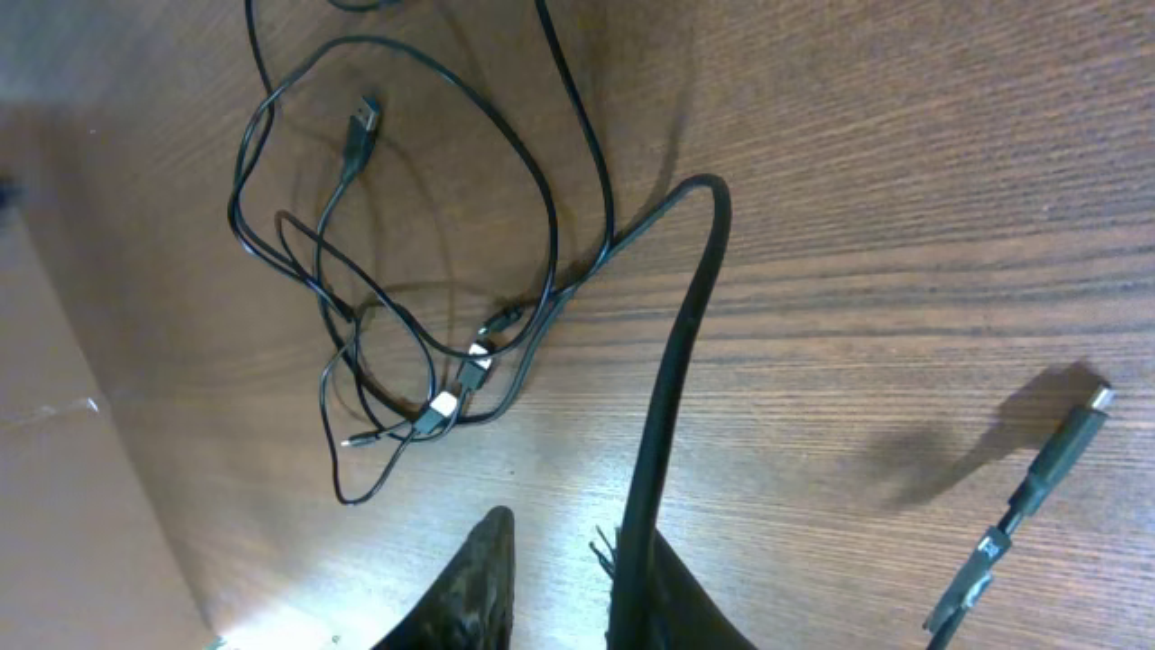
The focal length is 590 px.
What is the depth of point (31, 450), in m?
0.761
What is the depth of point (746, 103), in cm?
19.3
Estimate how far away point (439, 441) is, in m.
0.359
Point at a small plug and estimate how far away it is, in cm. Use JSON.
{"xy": [367, 118], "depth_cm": 30.1}
